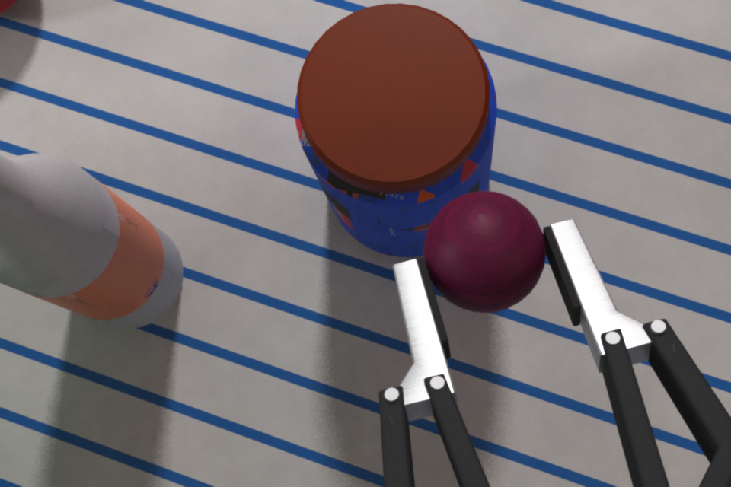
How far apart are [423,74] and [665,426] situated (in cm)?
23.5

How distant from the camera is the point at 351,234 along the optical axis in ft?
1.904

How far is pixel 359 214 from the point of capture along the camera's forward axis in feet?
1.630

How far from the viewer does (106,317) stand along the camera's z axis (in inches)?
21.47

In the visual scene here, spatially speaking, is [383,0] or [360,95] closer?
[360,95]

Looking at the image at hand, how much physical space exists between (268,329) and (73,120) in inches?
6.59

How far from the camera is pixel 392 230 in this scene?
0.512 m

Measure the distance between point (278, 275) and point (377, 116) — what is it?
16.4 centimetres

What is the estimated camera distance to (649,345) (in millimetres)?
346

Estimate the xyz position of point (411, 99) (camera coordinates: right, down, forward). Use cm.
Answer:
(1.9, -6.0, 45.1)

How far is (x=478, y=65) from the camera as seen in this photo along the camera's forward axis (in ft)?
1.481

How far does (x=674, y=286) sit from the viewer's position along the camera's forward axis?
1.871 feet

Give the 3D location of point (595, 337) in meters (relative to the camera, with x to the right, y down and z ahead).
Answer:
(0.074, 0.030, 0.348)

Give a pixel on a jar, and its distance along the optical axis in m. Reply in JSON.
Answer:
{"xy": [396, 122], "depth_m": 0.450}

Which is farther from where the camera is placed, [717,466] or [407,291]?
[407,291]

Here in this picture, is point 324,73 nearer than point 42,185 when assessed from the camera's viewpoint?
No

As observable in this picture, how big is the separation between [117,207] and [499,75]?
0.232 metres

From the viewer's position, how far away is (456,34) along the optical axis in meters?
0.455
